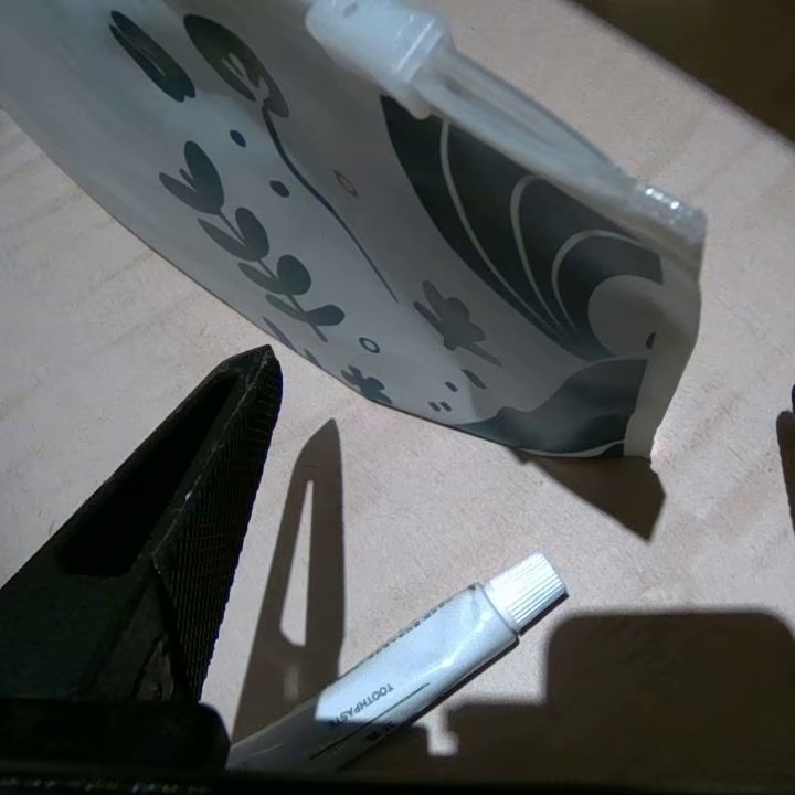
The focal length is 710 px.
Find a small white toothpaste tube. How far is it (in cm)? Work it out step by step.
Pixel: (423, 667)
Opposite edges: (379, 648), (423, 714)
Size in the image = √((423 - 379)² + (714 - 648)²) = 79 px
True size ≈ 1.4 cm
Distance = focal length × true size / size in the image = 710 × 1.4 / 79 = 12.6 cm
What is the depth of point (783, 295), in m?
0.152
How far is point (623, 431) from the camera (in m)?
0.119
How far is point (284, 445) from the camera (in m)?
0.153
